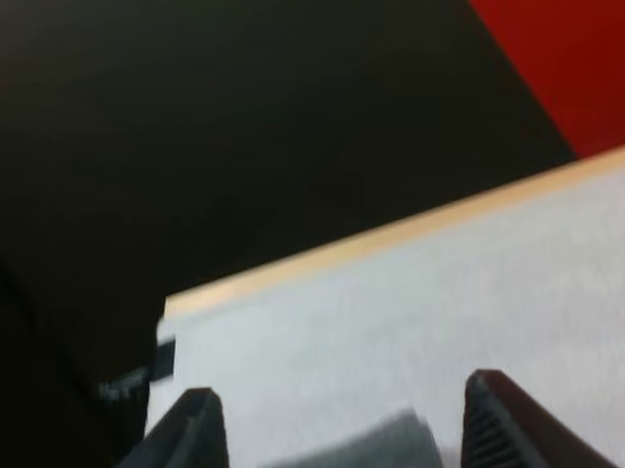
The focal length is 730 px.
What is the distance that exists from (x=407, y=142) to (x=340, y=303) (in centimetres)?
37.9

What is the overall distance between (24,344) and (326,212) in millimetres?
565

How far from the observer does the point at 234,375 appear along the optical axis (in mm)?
737

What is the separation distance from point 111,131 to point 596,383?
746 millimetres

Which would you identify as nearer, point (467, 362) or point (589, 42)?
point (467, 362)

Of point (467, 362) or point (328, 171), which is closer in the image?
point (467, 362)

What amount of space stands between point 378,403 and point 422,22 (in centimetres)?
55.7

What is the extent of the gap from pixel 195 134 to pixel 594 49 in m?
0.564

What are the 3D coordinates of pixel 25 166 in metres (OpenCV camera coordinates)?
(-0.413, -0.097, 1.061)

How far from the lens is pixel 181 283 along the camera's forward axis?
3.895 feet

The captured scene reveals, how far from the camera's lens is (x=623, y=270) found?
626 mm

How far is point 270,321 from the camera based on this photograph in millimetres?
786

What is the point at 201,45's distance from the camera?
0.982m

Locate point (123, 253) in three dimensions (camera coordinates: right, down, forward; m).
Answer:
(-0.295, 0.030, 1.143)

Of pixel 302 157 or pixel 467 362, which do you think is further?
pixel 302 157

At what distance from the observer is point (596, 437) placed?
0.509 m

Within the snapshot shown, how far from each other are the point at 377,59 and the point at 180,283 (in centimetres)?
47.5

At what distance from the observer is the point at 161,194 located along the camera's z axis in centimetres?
109.3

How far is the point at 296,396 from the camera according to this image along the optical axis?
674 mm

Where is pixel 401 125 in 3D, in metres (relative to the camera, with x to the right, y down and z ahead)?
(0.126, -0.154, 1.050)

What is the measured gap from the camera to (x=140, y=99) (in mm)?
1019
